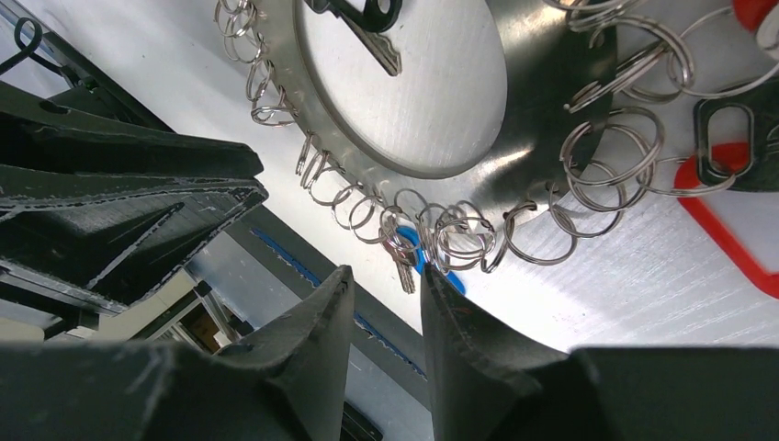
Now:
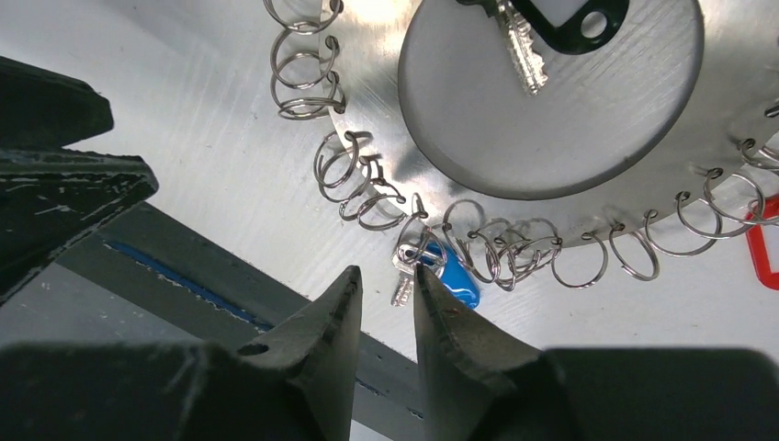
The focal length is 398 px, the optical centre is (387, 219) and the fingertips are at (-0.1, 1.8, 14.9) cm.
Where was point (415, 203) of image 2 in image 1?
[371, 191]
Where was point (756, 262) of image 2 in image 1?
[731, 256]
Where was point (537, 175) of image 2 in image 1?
[440, 152]
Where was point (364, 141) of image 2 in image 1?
[315, 139]
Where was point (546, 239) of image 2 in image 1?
[477, 222]
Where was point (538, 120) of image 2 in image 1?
[416, 97]
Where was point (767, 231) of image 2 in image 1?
[717, 210]
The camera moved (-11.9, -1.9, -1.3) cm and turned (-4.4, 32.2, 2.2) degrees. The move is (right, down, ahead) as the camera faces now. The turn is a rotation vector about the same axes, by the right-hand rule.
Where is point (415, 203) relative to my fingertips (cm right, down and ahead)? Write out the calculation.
In image 1: (371, 191)
Lens distortion: small
Without the rotation = (371, 191) rotated by (4.4, -32.2, -2.2) degrees = (110, 156)
Disparity in x = 110 - 415 = -305 px
Pixels from centre = 110 - 387 = -277 px
Depth = (focal length * move right - pixels from centre * move ahead) / disparity = (398 * (-11.9) - (-277) * (-1.3)) / (-305) = (-4736.2 - 360.1) / (-305) = -5096.3 / (-305) = 16.7 cm
Right of the camera = (x - centre x) * depth / focal length = (415 - 387) * 16.7 / 398 = 1.2 cm
Down from the camera = (y - centre y) * depth / focal length = (203 - 219) * 16.7 / 398 = -0.7 cm
Offset = (right, down, depth) - fingertips = (1.2, -0.7, 16.7) - (-0.1, 1.8, 14.9) = (1.3, -2.5, 1.8) cm
Would the fingertips close on that exact spot? no
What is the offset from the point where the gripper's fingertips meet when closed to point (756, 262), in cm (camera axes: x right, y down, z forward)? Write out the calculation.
In image 1: (731, 256)
Lens distortion: small
Without the rotation = (731, 256) rotated by (4.4, -32.2, -2.2) degrees = (447, 213)
Disparity in x = 447 - 756 = -309 px
Pixels from centre = 447 - 387 = 60 px
Depth = (focal length * move right - pixels from centre * move ahead) / disparity = (398 * (-11.9) - 60 * (-1.3)) / (-309) = (-4736.2 - (-78)) / (-309) = -4658.2 / (-309) = 15.1 cm
Right of the camera ≈ 14.2 cm
Down from the camera ≈ 1.7 cm
Offset = (right, down, depth) - fingertips = (14.2, 1.7, 15.1) - (-0.1, 1.8, 14.9) = (14.3, -0.1, 0.2) cm
Would the fingertips close on that exact spot? no
